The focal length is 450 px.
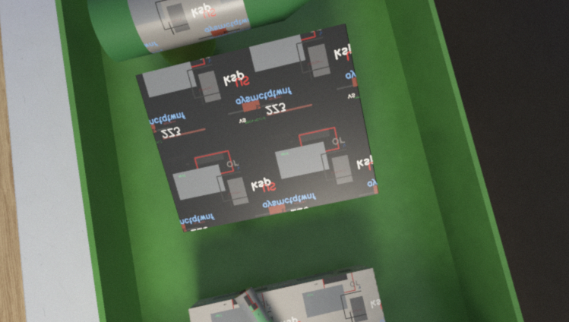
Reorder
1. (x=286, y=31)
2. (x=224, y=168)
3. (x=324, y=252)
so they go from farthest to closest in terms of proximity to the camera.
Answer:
(x=286, y=31)
(x=324, y=252)
(x=224, y=168)

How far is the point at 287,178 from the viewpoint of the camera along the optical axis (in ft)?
1.549

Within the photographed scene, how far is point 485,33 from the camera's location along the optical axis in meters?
1.060

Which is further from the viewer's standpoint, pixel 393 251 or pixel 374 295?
pixel 393 251

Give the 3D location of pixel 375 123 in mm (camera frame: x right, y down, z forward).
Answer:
(120, -49, 588)

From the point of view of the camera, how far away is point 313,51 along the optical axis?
44.0 centimetres

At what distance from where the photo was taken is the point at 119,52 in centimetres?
46.5

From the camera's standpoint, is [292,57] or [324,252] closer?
[292,57]

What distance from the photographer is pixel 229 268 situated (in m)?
0.545

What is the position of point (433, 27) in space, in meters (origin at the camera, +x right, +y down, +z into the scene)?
(0.165, -0.147, 0.495)

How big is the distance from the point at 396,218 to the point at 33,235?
44.9cm

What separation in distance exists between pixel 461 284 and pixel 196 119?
0.376m

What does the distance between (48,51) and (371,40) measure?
42.8 centimetres

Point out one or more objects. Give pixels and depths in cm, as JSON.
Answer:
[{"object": "box", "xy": [261, 129], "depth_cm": 46.2}, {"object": "battery", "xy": [260, 320], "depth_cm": 44.9}]

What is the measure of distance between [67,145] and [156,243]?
0.554 feet

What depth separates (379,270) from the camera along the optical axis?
0.553 meters

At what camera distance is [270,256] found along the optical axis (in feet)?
1.805

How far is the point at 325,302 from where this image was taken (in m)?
0.476
